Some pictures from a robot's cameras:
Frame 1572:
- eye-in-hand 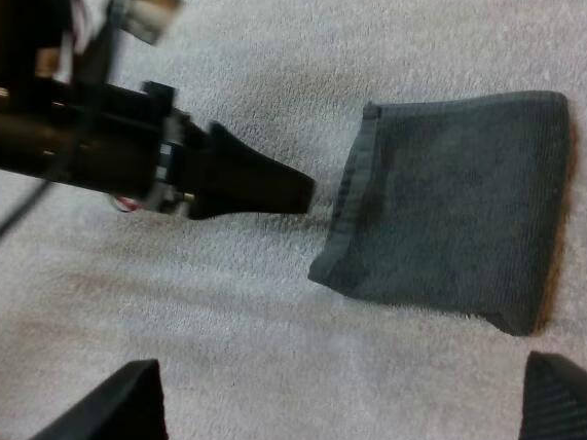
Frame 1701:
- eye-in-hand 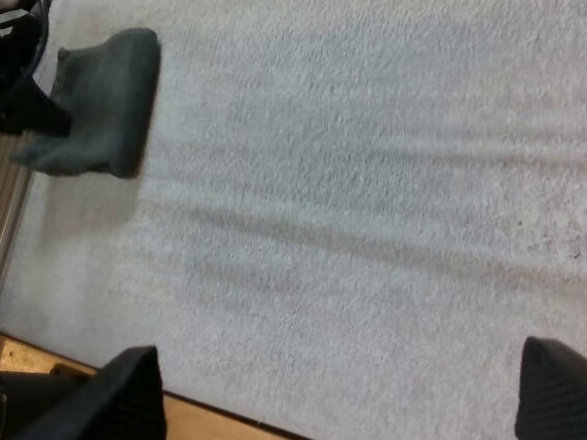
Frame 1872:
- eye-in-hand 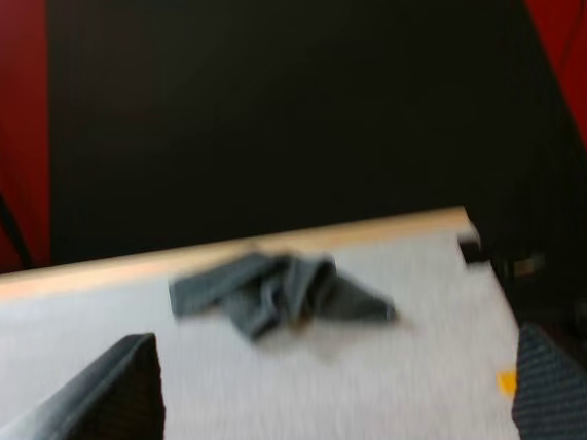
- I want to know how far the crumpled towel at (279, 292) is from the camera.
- roughly 28.2 inches
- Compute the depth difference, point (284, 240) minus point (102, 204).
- roughly -19.9 inches
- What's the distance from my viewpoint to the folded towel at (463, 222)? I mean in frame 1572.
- roughly 16.7 inches
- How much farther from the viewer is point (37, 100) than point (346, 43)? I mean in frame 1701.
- roughly 3.6 inches
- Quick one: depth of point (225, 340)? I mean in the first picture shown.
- roughly 19.4 inches
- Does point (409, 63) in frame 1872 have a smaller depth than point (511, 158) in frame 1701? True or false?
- false
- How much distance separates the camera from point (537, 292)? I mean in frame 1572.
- roughly 15.1 inches
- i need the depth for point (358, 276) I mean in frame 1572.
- roughly 17.7 inches
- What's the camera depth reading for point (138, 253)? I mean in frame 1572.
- roughly 22.3 inches
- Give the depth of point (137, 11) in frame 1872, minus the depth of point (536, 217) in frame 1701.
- 31.8 inches
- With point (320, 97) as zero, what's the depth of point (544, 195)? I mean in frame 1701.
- roughly -4.8 inches
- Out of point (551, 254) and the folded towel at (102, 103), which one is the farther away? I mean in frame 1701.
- the folded towel at (102, 103)
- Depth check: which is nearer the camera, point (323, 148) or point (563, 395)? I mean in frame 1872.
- point (563, 395)
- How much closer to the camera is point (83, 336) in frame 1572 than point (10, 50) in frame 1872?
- 26.9 inches
